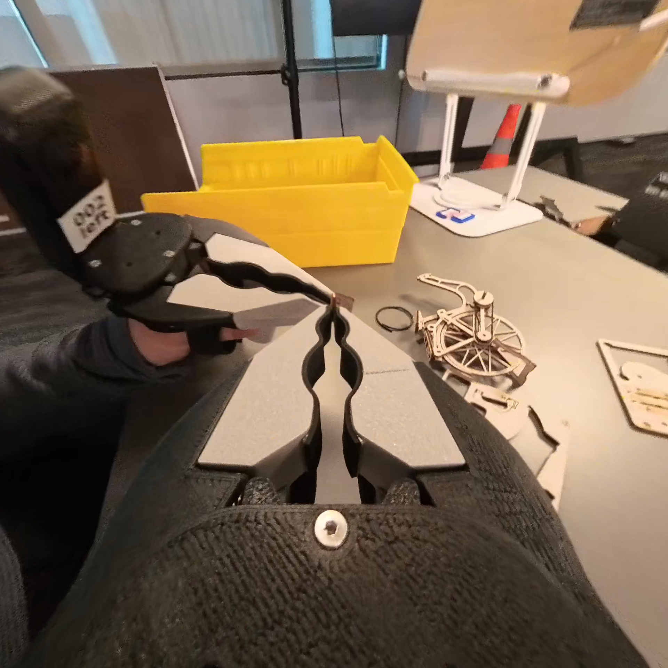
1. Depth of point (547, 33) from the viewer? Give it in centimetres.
about 31.3 cm
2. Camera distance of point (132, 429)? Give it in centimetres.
about 21.0 cm
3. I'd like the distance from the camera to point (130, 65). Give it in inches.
about 71.9 in
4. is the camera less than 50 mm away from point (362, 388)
no
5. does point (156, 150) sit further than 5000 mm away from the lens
no
